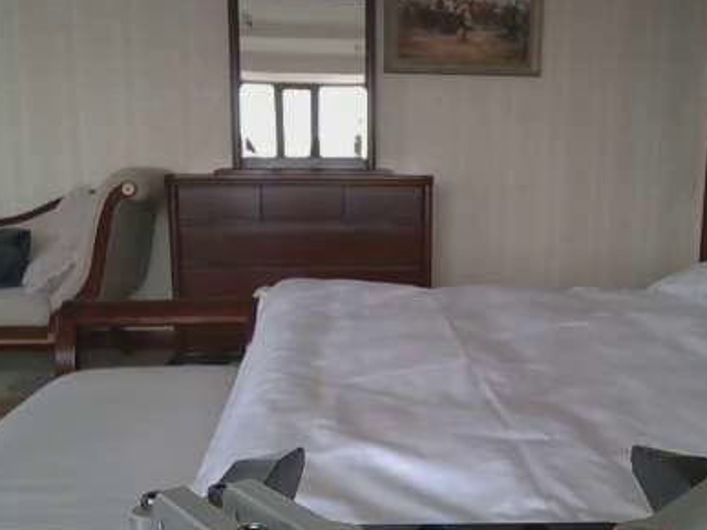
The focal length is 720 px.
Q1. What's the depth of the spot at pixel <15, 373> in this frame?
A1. 317.2 centimeters

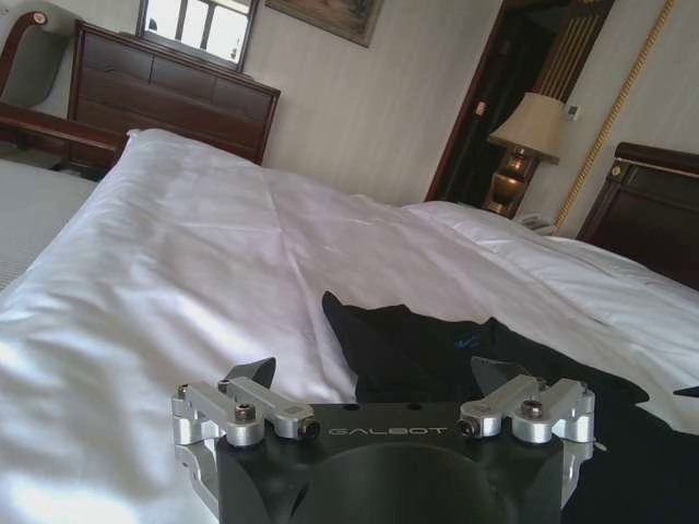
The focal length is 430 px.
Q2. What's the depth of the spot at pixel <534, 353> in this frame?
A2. 67.3 centimeters

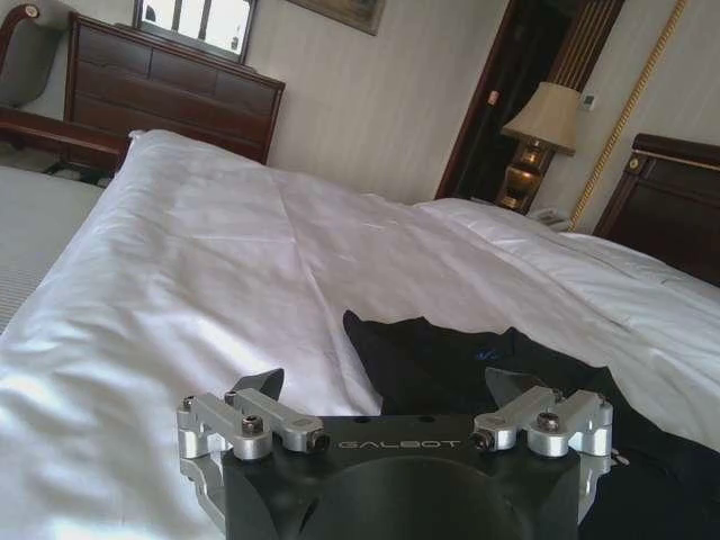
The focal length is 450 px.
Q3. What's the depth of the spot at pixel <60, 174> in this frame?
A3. 235.1 centimeters

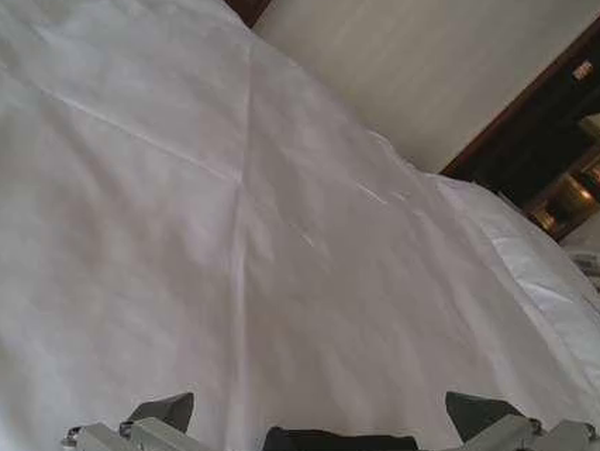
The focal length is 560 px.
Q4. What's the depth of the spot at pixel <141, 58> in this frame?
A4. 61.4 centimeters

